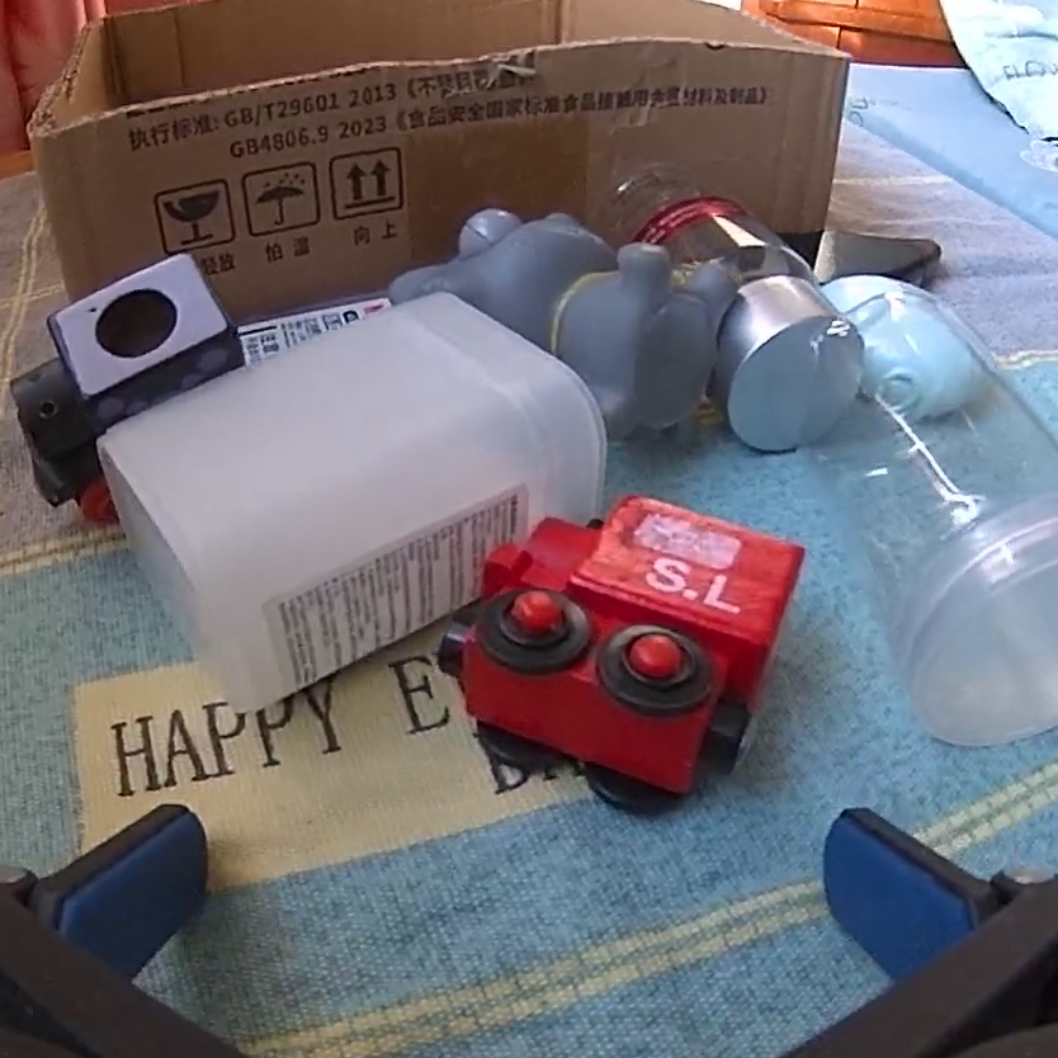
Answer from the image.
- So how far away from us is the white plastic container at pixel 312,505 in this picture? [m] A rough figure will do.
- The white plastic container at pixel 312,505 sits about 0.16 m away.
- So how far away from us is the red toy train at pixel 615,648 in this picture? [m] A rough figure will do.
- The red toy train at pixel 615,648 sits about 0.15 m away.
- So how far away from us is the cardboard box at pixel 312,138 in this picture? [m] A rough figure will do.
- The cardboard box at pixel 312,138 sits about 0.23 m away.
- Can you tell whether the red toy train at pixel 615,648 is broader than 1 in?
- yes
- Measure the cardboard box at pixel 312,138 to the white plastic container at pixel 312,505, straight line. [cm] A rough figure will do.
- That's roughly 13 cm.
